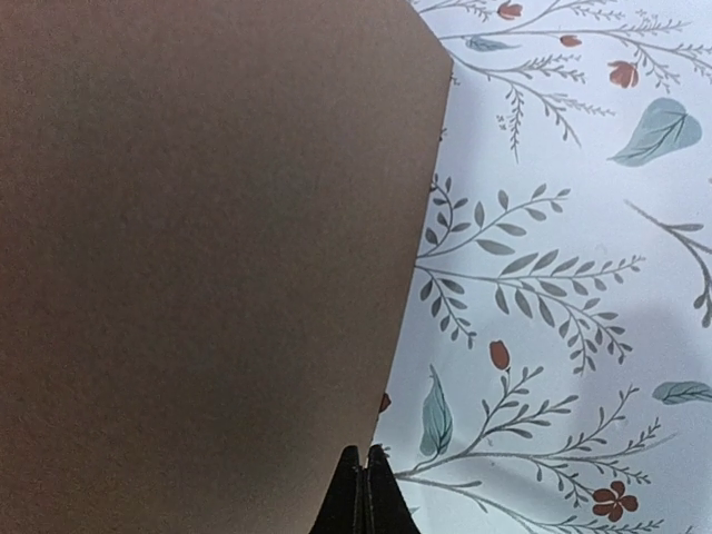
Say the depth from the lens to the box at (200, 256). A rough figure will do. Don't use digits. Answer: six centimetres
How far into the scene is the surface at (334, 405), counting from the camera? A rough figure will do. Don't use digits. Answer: eleven centimetres
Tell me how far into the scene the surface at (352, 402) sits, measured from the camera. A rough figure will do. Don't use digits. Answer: twelve centimetres
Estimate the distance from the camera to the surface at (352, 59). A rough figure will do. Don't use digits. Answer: nine centimetres
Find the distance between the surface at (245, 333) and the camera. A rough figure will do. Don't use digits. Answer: eight centimetres
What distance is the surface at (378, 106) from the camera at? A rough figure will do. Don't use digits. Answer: ten centimetres
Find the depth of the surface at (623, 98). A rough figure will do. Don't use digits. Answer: ten centimetres
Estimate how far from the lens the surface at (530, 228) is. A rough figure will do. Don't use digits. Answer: eleven centimetres
